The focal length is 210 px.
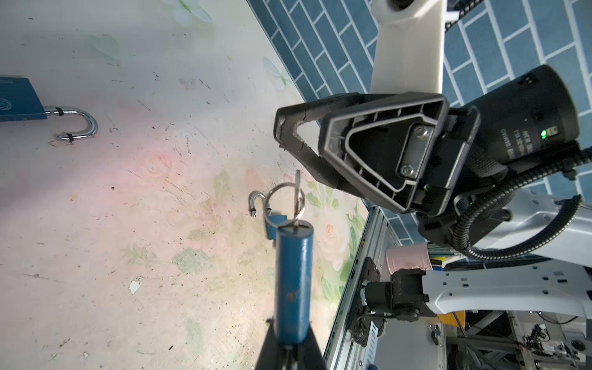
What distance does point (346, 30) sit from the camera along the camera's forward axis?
0.51 meters

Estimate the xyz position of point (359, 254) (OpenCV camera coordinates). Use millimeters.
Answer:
(193, 133, 557)

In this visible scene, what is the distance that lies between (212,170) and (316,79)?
44.7cm

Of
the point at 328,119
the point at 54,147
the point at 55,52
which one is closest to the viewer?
the point at 328,119

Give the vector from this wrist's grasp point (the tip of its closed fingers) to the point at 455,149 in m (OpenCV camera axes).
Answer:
(0.093, -0.078, 0.019)

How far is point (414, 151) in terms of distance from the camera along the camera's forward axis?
12.0 centimetres

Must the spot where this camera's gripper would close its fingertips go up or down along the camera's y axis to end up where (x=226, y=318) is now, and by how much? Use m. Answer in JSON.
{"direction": "down", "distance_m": 0.096}

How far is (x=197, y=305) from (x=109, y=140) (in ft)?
0.70

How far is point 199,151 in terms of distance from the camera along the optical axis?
0.32 metres

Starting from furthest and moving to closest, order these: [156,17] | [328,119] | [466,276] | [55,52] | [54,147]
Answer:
[466,276] → [156,17] → [55,52] → [54,147] → [328,119]

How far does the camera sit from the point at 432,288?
1.265 feet

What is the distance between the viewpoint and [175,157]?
0.29 meters

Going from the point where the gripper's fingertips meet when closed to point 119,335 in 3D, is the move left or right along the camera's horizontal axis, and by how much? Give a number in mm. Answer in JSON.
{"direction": "left", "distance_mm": 169}

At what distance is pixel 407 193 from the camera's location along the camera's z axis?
12.6cm

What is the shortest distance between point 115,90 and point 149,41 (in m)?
0.11

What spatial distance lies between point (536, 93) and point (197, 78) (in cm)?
40.9

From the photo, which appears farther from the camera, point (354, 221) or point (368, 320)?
point (354, 221)

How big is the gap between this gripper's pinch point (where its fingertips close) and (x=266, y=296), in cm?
25.7

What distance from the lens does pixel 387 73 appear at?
13.8 centimetres

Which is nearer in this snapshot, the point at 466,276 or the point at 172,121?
the point at 172,121

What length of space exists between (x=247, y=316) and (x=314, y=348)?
10.35 inches

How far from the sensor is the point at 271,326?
0.08 meters

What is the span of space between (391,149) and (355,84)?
1.733 ft

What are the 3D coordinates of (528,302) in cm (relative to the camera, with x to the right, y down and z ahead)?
(34.2, 13.2, 29.4)

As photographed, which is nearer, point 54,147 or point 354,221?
point 54,147

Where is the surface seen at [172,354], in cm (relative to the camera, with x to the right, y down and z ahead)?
(-12.9, 15.8, 23.2)

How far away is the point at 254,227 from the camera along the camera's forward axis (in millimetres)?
350
